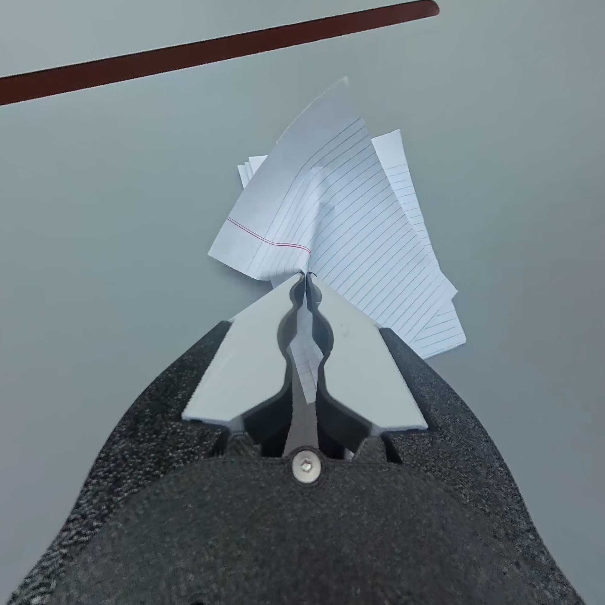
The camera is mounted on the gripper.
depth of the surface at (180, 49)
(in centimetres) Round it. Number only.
20
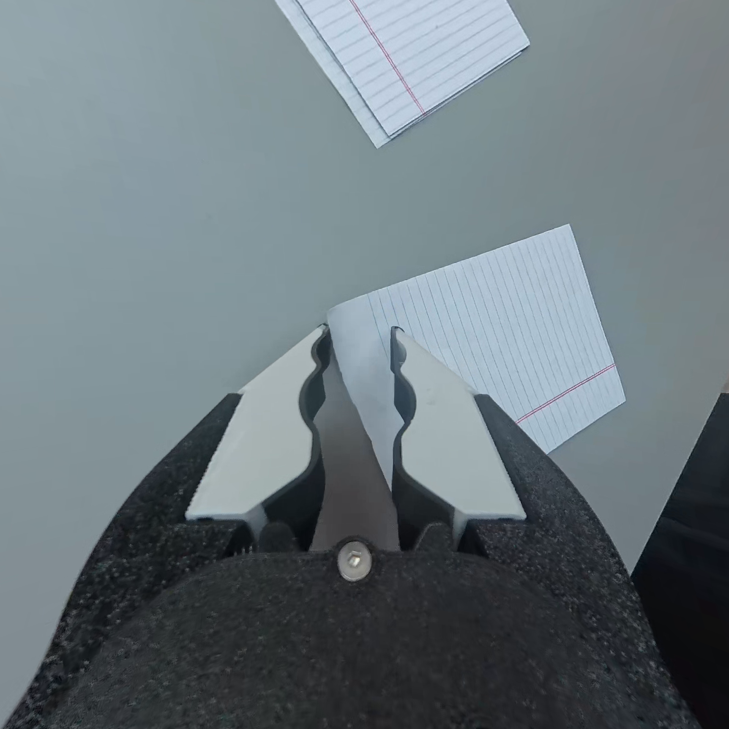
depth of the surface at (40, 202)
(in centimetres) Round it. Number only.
12
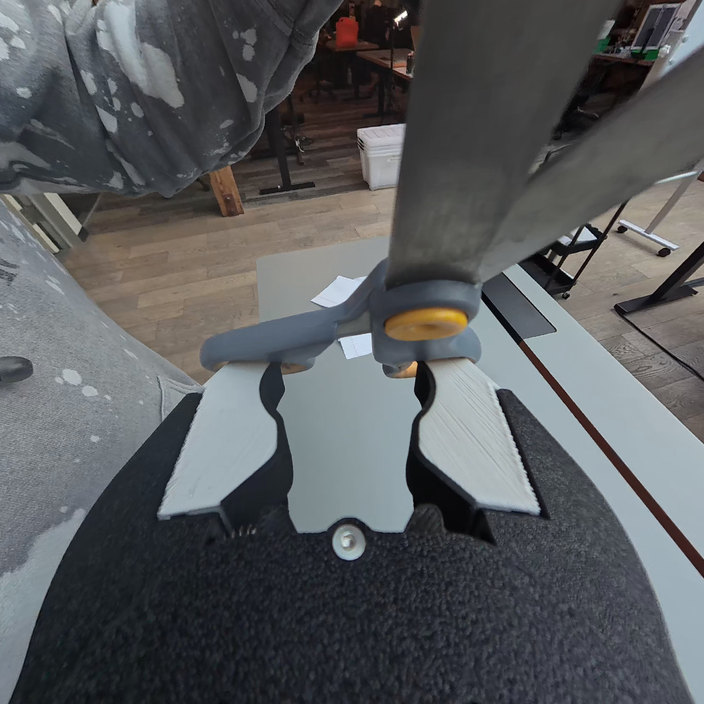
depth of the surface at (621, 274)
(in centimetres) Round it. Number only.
202
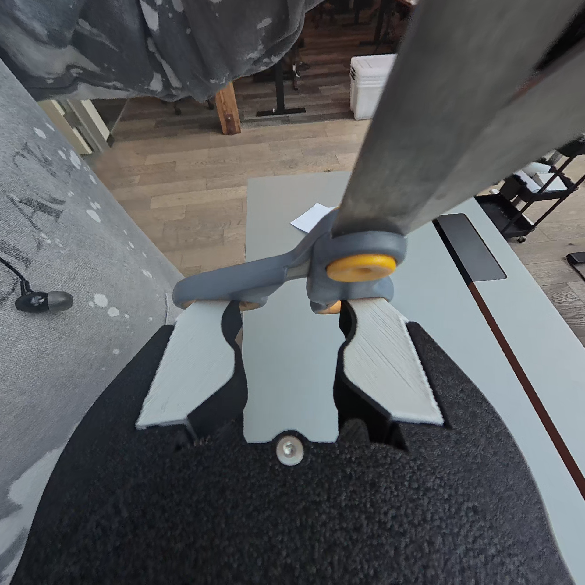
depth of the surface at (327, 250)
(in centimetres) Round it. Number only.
8
